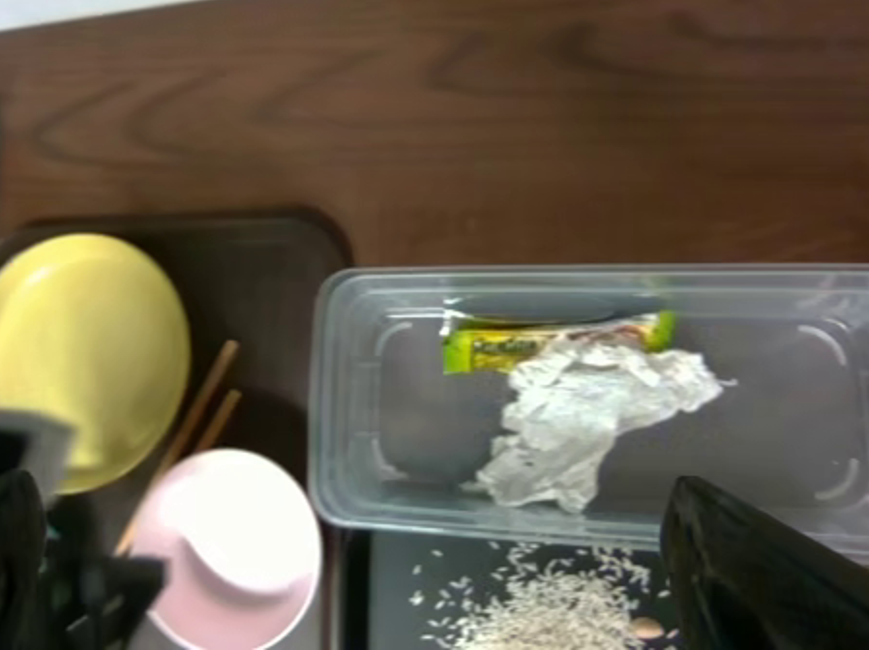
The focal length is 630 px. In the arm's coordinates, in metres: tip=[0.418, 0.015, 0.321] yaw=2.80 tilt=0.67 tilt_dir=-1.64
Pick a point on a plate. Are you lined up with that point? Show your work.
Plate: at (72, 353)
Going straight down, the gripper lands at: (448, 458)
Offset right in the picture ≈ -0.278 m
Offset up in the picture ≈ 0.072 m
Picture right, in the arm's axes = (cos(yaw), sin(yaw)) = (cos(2.80), sin(2.80)) = (-0.942, 0.335)
Picture up, in the arm's axes = (-sin(yaw), cos(yaw)) = (-0.335, -0.942)
Move = offset right · picture right + offset up · picture up = -0.278 · (-0.942, 0.335) + 0.072 · (-0.335, -0.942) = (0.238, -0.161) m
Goal = tip + move = (0.418, 0.015) + (0.238, -0.161) = (0.656, -0.146) m
Length of the move = √(0.238² + (-0.161)²) = 0.287 m
Lined up (within 0.02 m)? 0.287 ≥ 0.02, so no
